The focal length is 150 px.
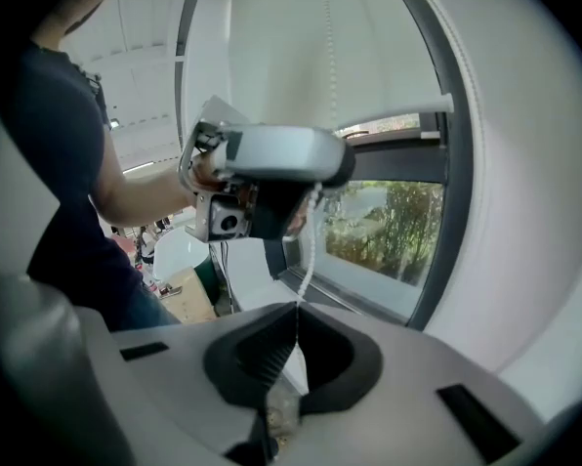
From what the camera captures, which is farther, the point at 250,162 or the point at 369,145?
the point at 369,145

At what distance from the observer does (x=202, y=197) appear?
0.426 feet

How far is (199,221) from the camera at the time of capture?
0.445 ft

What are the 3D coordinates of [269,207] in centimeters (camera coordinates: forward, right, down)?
(13.6, -2.1, -2.4)

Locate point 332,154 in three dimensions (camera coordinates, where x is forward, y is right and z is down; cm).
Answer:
(6.3, 1.9, -3.7)

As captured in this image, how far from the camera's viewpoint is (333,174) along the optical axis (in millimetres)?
67

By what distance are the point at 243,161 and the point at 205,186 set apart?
6.9 centimetres

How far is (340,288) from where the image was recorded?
729 millimetres

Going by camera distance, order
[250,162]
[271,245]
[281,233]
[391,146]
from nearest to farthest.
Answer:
[250,162]
[281,233]
[391,146]
[271,245]

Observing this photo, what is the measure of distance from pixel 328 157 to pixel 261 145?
1.53 inches

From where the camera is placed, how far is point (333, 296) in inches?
27.25

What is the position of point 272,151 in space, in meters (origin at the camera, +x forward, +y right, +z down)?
(0.072, -0.010, -0.043)

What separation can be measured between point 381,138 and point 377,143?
0.53 inches

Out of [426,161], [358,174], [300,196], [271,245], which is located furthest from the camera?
[271,245]

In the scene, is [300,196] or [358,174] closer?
[300,196]

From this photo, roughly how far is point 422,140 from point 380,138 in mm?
79

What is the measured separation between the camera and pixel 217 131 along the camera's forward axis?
103 millimetres

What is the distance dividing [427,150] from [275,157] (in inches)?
11.15

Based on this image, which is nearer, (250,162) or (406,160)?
(250,162)

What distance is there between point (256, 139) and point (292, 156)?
28 mm

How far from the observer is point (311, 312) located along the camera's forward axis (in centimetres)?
9.0

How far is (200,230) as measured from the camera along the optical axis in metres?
0.137

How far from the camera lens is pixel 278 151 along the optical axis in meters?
0.071
